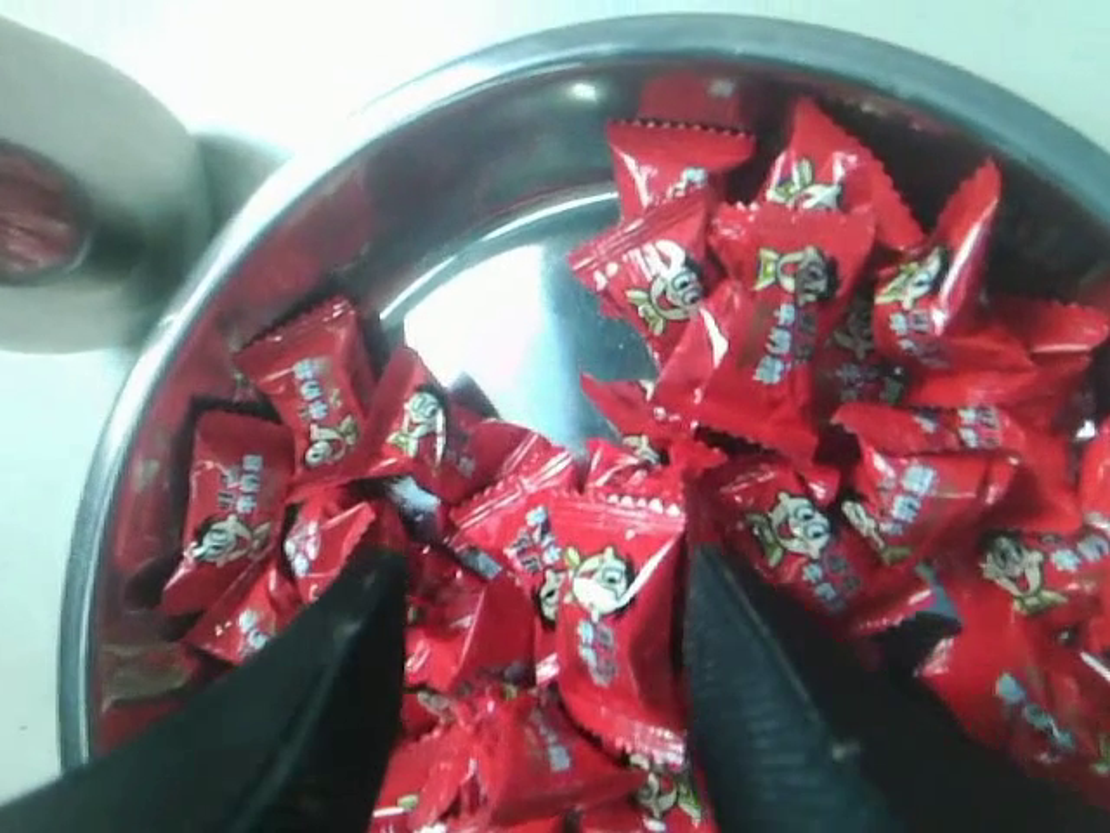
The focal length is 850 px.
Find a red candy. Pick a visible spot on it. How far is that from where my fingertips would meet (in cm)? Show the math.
Where the fingertips would meet: at (548, 607), depth: about 12.0 cm
Red candy: at (240, 469), depth: about 19.4 cm
Forward = object depth - fingertip depth = 19.4 - 12.0 = 7.4 cm
Right of the fingertips: about -7.0 cm
Down from the fingertips: about -1.2 cm
Total distance = sqrt(forward^2 + right^2 + down^2) = sqrt(7.4^2 + (-7.0)^2 + (-1.2)^2) = 10.3 cm
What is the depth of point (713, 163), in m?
0.165
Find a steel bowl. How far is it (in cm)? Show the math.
Position in the image: (441, 209)
Edge pixels: (409, 85), (576, 440)
Apparent size = sqrt((576 - 409)^2 + (440 - 85)^2) = 392 px
Actual size: about 8.1 cm
Distance = focal length * actual size / apparent size = 850 * 8.1 / 392 = 17.6 cm
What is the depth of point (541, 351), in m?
0.192
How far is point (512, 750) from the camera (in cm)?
14.9
